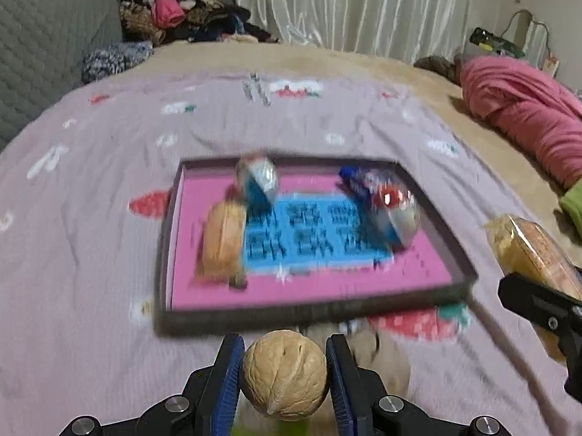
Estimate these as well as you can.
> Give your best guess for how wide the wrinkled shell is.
2.9 cm
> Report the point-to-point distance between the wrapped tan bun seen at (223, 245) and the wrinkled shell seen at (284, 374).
20.7 cm
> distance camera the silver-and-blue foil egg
34.0 cm
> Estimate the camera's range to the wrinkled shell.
9.7 cm
